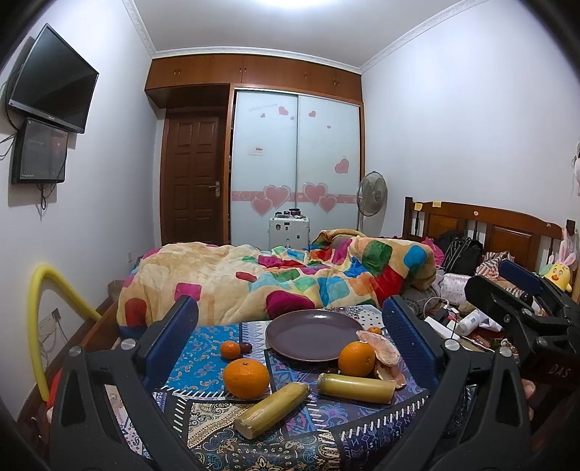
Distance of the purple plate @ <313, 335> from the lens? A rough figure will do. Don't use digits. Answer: forty-two centimetres
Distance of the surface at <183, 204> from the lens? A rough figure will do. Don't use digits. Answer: two hundred sixty-one centimetres
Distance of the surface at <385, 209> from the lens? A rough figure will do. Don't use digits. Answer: two hundred eleven centimetres
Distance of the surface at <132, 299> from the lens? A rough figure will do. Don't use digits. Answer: sixty-one centimetres
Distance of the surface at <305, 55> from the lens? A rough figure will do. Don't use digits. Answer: one hundred ninety-nine centimetres
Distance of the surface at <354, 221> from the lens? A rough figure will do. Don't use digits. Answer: two hundred fifty centimetres
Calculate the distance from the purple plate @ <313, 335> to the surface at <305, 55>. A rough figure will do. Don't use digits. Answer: two hundred seventy-eight centimetres
